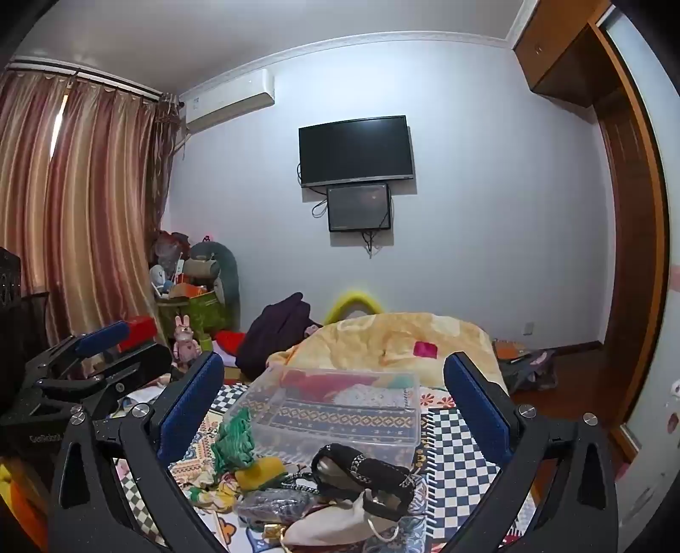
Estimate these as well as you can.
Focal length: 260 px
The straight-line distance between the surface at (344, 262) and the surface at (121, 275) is 1.64 m.
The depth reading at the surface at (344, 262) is 1.77 m.
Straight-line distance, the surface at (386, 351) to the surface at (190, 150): 2.31 m.
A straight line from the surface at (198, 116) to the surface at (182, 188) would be 0.67 m long.
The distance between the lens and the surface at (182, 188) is 1.99 m.
